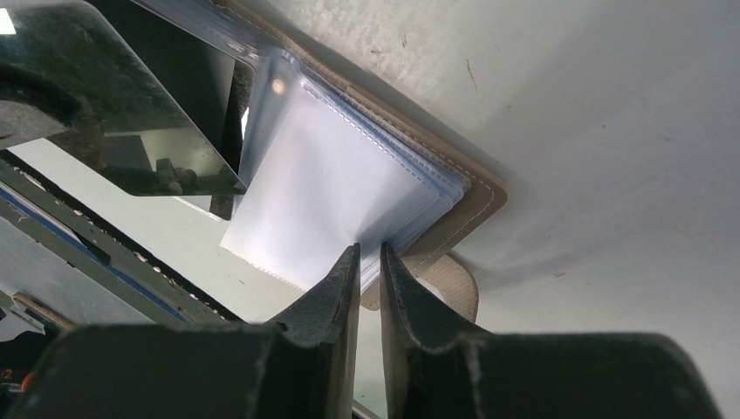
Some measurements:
Distance of pixel column 67, row 113 from camera < 30 centimetres? True or false?

true

What margin of depth does pixel column 235, row 251 have over pixel column 407, row 44?

about 8.1 centimetres

please estimate depth for pixel column 181, row 146

about 12.5 centimetres

Give the depth of pixel column 592, row 243 relative to the camera.

about 11.7 centimetres

How much distance separates the camera from pixel column 645, row 108?

about 8.7 centimetres

Estimate depth: pixel column 473, row 18.

about 8.9 centimetres

